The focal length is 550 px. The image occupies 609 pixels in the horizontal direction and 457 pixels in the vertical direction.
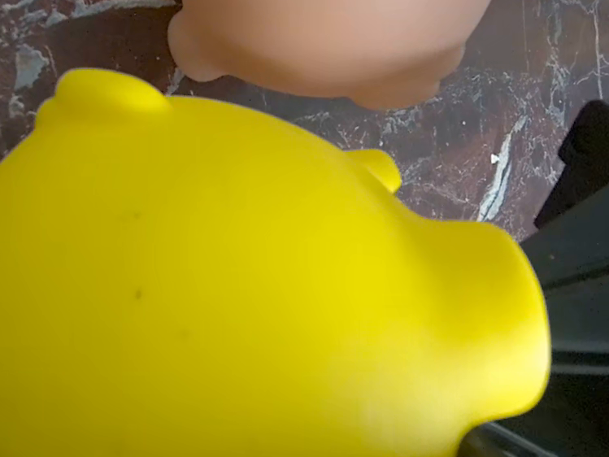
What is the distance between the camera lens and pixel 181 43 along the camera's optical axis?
0.187 m

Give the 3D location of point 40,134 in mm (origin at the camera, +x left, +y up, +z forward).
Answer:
(45, 15, 86)

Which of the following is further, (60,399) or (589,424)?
(589,424)

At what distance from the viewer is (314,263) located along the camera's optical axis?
0.261ft

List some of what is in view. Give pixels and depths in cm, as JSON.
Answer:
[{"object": "yellow piggy bank", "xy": [197, 319], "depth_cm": 7.4}]

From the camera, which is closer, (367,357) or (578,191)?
(367,357)

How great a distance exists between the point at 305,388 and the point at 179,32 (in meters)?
0.145

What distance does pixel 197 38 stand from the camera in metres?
0.179

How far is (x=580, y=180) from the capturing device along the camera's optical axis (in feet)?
0.567

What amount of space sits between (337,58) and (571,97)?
370 millimetres

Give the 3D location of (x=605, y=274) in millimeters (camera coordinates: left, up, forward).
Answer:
(-57, -7, 130)

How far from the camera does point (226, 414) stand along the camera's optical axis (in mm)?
74

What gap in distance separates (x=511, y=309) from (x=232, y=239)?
0.042 metres

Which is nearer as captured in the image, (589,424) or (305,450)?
(305,450)

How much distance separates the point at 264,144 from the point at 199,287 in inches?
0.97

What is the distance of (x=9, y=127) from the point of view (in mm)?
149

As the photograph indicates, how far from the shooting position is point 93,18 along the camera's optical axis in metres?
0.167

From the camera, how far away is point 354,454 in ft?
0.261
